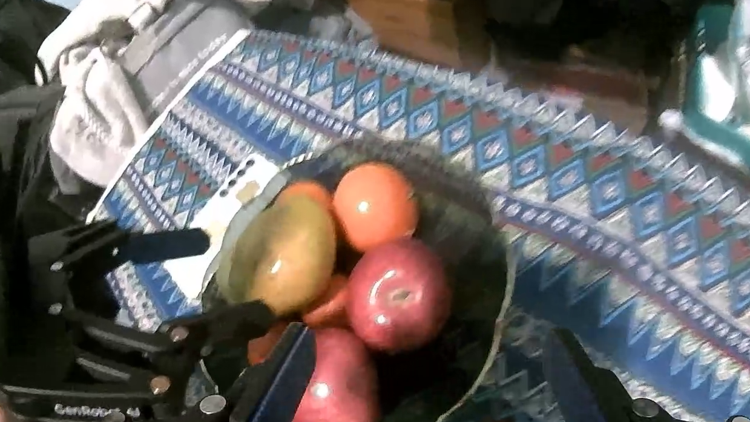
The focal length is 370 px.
**Question:** Tell me how wide the red apple at column 398, row 307 is.
**Answer:** ~6.2cm.

**Question:** what is distance between the fruit bowl at column 424, row 383 and the red apple at column 398, row 307
**Answer:** ~5.2cm.

**Question:** What's the distance to the red apple at column 398, row 307 from the camera position?
**Answer:** ~20.7cm.

